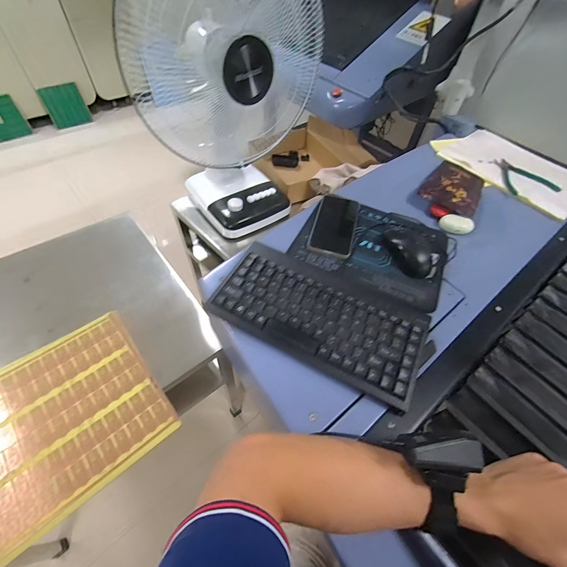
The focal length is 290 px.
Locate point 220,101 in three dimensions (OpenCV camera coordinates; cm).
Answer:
(-16.2, -46.7, 74.2)

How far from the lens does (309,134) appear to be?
1.154 meters

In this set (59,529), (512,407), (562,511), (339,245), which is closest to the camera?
(562,511)

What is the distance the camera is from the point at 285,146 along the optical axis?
123.3cm

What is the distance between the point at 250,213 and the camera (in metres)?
0.877

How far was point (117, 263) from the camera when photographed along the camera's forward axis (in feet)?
2.768

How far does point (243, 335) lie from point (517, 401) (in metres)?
0.370

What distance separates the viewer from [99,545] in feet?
3.093

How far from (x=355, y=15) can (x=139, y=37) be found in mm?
1539

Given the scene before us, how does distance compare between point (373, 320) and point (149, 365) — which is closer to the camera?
point (373, 320)

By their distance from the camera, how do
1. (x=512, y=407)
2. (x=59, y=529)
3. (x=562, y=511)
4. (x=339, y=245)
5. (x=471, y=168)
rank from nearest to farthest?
1. (x=562, y=511)
2. (x=512, y=407)
3. (x=339, y=245)
4. (x=471, y=168)
5. (x=59, y=529)

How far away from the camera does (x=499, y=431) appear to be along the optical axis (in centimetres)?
35.7

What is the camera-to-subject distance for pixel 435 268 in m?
0.492

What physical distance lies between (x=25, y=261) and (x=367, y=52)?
1.536m

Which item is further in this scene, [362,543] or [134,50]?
[134,50]

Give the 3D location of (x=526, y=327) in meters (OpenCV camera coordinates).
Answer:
(0.373, 0.067, 0.443)

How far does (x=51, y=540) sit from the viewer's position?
89.1 centimetres

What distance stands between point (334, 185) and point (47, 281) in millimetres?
851

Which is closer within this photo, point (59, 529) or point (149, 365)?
point (149, 365)

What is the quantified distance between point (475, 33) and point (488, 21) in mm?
30

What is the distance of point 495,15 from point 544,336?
28.61 inches

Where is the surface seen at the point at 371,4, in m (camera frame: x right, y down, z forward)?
(0.440, -1.393, 1.442)

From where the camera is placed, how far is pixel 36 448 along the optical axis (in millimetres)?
536
